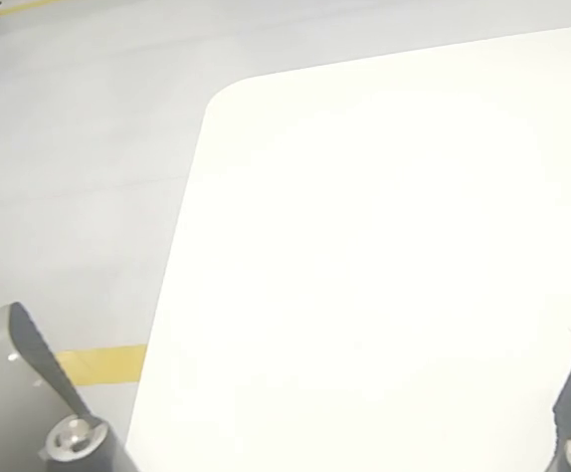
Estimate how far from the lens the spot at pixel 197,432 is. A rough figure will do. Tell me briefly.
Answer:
In camera coordinates, the spot at pixel 197,432 has a depth of 12 inches.
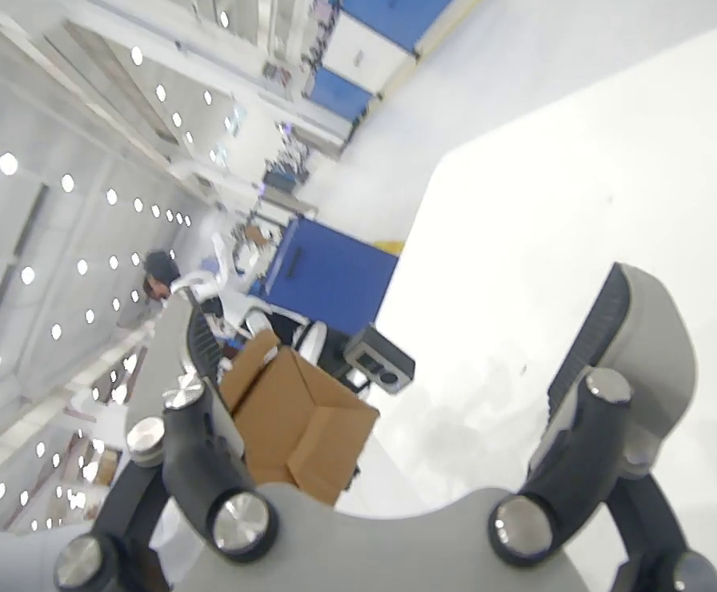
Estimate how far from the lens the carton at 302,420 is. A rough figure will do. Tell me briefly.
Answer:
In camera coordinates, the carton at 302,420 has a depth of 10 inches.
